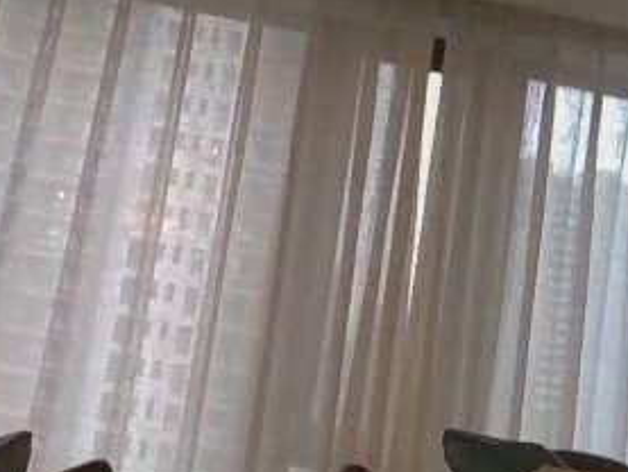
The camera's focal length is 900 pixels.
Measured point to point, the surface at x=601, y=69 and the surface at x=606, y=273 are 0.65 m apart.
Relative to the camera, the surface at x=601, y=69 sits at a depth of 2.95 m.
Relative to the camera, the surface at x=250, y=262 sits at a depth of 2.57 m.
In the real scene, the surface at x=250, y=262 and the surface at x=393, y=96 are separated by 0.68 m, point to point.
The surface at x=606, y=273 lies at roughly 2.85 m from the camera.
